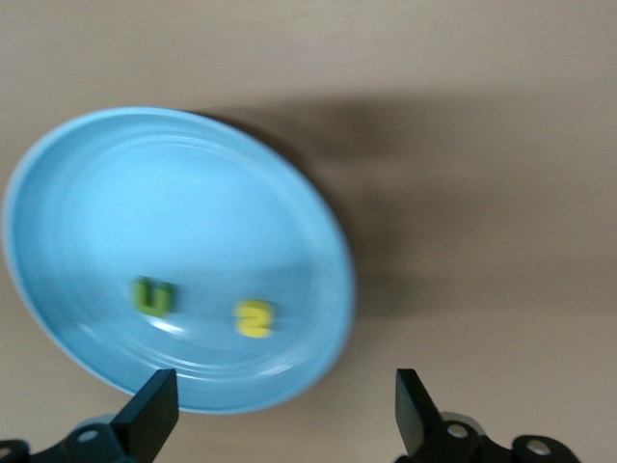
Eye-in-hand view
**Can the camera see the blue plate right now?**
yes

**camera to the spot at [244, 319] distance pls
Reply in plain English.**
Looks like 23.0 cm.

